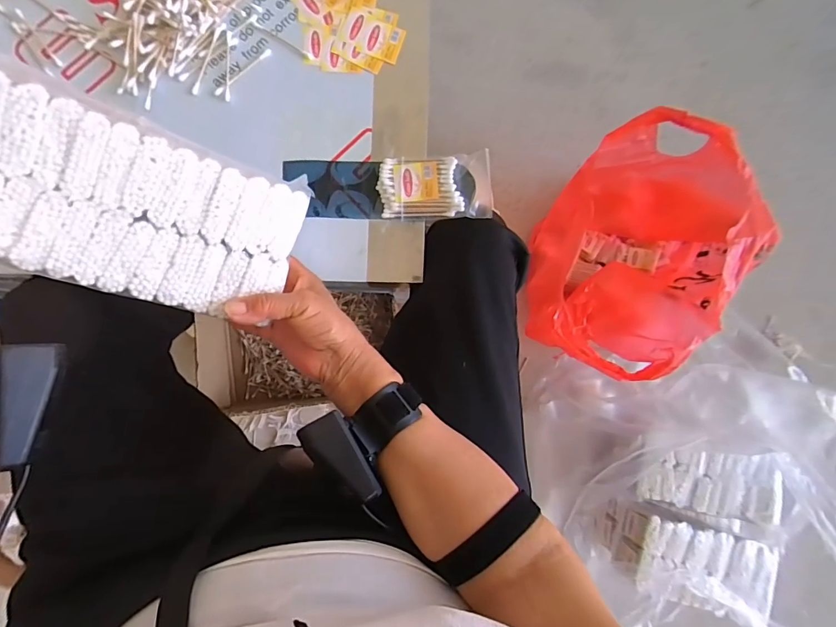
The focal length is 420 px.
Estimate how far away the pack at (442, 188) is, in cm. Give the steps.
Endpoints: (378, 193), (491, 183)
Actual size ≈ 11.5 cm
Apparent size = √((491 - 378)² + (193 - 183)²) = 113 px
Distance from the camera = focal length × actual size / apparent size = 420 × 11.5 / 113 = 42.7 cm
